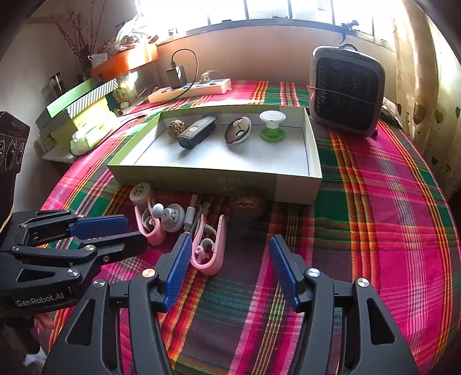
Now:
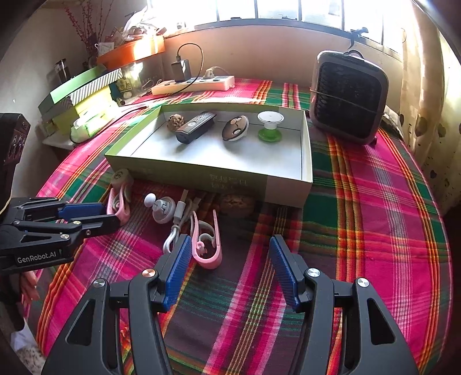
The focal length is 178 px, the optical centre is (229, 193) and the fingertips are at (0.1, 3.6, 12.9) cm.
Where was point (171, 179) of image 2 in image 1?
[178, 185]
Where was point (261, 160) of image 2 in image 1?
[266, 160]
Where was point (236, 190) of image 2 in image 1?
[245, 191]
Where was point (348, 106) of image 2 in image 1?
[347, 99]
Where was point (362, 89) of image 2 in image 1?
[358, 82]
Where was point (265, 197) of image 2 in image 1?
[275, 196]
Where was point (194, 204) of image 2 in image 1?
[203, 209]
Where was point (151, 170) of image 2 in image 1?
[156, 178]
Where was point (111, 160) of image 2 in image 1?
[114, 170]
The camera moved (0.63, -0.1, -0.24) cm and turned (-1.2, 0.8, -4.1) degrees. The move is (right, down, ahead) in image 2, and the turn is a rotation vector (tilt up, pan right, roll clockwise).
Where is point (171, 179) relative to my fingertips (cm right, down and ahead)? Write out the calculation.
Match in image 1: (178, 185)
Lens distortion: small
Without the rotation = (178, 185) rotated by (1.2, -0.8, 4.1) degrees = (176, 177)
Parallax in x = 176 - 171 = 5 px, too small to triangulate
Estimated depth ≈ 18.2 cm
Right of the camera ≈ -6.2 cm
Down from the camera ≈ -1.5 cm
From the fingertips = (right, down, depth) - fingertips = (-6.2, -1.5, 18.2) - (0.1, 3.6, 12.9) = (-6.3, -5.1, 5.3) cm
If I closed now, would that point be between the fingertips? no
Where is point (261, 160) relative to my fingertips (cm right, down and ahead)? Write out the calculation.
Match in image 1: (266, 160)
Lens distortion: small
Without the rotation = (266, 160) rotated by (1.2, -0.8, 4.1) degrees = (266, 159)
Parallax in x = 266 - 261 = 5 px, too small to triangulate
Estimated depth ≈ 20.3 cm
Right of the camera ≈ 3.8 cm
Down from the camera ≈ -3.8 cm
From the fingertips = (right, down, depth) - fingertips = (3.8, -3.8, 20.3) - (0.1, 3.6, 12.9) = (3.7, -7.4, 7.4) cm
If I closed now, would that point be between the fingertips? no
